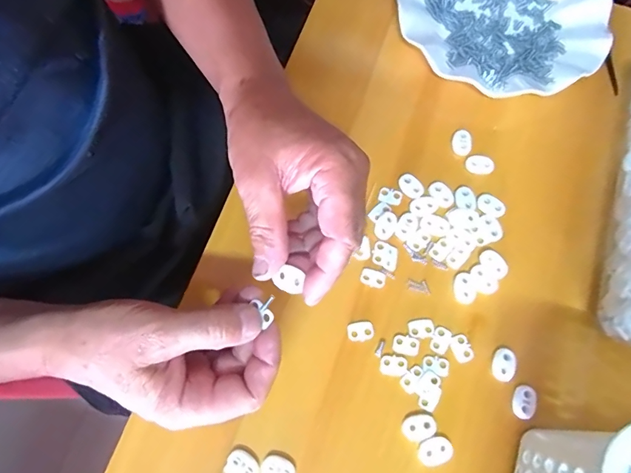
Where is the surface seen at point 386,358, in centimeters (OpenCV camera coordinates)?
(5.1, 8.9, 31.7)

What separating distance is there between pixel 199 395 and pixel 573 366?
27.1cm

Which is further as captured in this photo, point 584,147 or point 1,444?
point 1,444

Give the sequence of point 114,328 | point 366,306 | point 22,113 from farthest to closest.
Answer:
point 366,306 → point 22,113 → point 114,328

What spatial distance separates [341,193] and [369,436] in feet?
0.582

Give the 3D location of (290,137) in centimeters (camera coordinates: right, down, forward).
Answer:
(-1.5, -5.5, 24.0)

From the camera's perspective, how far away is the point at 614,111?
15.64 inches

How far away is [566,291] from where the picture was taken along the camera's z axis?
34.3 cm

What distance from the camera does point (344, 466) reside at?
29.4 centimetres

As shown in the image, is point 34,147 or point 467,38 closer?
point 34,147

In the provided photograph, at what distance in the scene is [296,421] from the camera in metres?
0.301

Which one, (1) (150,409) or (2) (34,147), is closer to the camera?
(1) (150,409)

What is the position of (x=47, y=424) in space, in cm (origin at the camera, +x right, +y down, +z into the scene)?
(-59.1, 41.5, 90.2)

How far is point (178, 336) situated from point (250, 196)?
0.288ft

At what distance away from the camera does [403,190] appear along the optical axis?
0.356 meters

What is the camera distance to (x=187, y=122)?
407 mm

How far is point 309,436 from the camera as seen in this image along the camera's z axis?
0.298 m

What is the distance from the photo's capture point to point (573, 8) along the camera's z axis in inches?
16.07

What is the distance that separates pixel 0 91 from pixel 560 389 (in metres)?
0.406

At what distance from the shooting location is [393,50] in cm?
41.2

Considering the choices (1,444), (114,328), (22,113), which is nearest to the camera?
(114,328)

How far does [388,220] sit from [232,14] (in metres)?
0.187
